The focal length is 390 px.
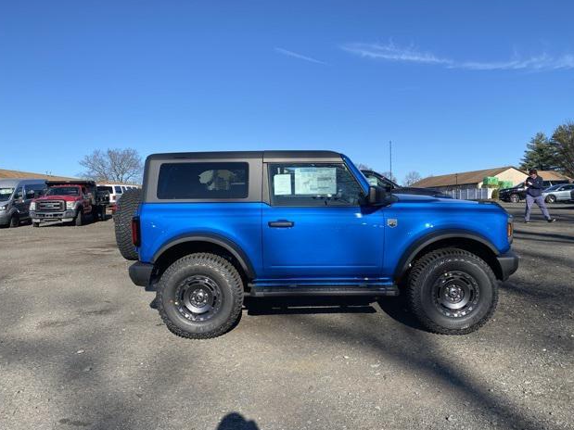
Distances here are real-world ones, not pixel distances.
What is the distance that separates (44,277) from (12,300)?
1.47 metres

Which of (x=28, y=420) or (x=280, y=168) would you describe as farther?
(x=280, y=168)

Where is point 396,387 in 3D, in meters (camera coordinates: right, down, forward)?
(0.85, 1.34, 3.03)

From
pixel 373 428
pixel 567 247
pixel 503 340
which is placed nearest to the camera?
pixel 373 428

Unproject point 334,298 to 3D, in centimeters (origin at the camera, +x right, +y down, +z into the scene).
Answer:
(63, 111, 517)

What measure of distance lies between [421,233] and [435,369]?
1.36 metres

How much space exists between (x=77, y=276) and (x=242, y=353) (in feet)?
15.4

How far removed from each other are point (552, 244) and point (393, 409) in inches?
321

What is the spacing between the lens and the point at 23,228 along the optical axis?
1713 centimetres

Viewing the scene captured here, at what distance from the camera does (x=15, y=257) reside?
9.15 m

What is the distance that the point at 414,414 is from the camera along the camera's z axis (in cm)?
268

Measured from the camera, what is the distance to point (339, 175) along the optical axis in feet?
13.9

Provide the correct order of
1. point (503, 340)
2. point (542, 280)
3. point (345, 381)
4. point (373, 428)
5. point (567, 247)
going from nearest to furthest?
point (373, 428) → point (345, 381) → point (503, 340) → point (542, 280) → point (567, 247)

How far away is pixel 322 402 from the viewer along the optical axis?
2.85 m

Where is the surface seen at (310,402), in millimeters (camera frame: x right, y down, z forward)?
(169, 1372, 2855)

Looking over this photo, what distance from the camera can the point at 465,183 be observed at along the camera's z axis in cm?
6965

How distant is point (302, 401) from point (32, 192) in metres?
21.4

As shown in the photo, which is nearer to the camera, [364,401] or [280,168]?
[364,401]

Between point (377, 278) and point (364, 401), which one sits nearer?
point (364, 401)

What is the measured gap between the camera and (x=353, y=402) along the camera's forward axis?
2.85 meters

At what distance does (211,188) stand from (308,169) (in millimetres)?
1071

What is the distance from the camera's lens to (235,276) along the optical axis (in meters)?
4.09

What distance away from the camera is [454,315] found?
4063 mm
